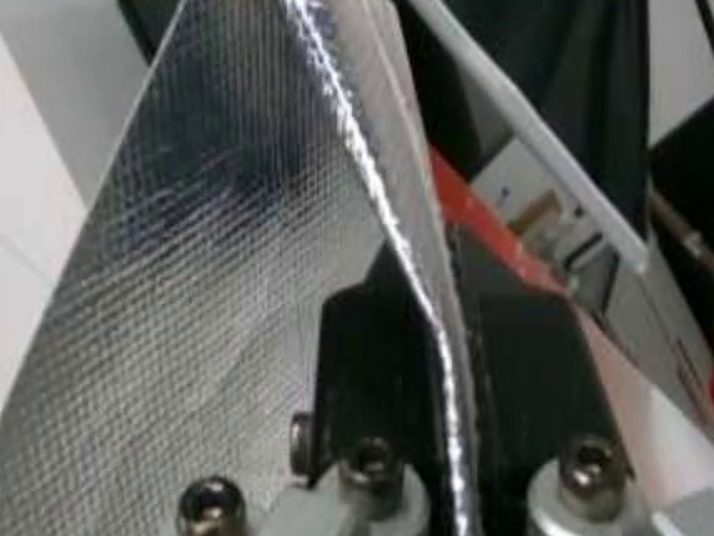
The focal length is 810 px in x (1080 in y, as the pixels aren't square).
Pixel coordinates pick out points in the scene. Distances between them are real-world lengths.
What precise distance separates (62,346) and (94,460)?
0.062ft

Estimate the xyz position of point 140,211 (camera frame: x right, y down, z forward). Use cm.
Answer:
(-4.4, -0.9, 16.6)

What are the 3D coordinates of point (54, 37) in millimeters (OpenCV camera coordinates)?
(-356, -202, 945)

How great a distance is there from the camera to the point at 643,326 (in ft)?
7.303

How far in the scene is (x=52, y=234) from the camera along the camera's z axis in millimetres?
921

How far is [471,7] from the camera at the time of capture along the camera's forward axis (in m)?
1.182

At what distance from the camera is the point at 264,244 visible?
167 mm

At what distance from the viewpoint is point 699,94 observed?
2.478 meters

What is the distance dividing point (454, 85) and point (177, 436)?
3.719 ft

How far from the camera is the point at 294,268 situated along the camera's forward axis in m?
0.167

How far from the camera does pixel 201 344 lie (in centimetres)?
17.1

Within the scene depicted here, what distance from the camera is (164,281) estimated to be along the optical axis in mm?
169

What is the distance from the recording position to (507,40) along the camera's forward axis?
1.196m

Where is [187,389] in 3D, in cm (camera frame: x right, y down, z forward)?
(-3.6, 1.9, 17.1)
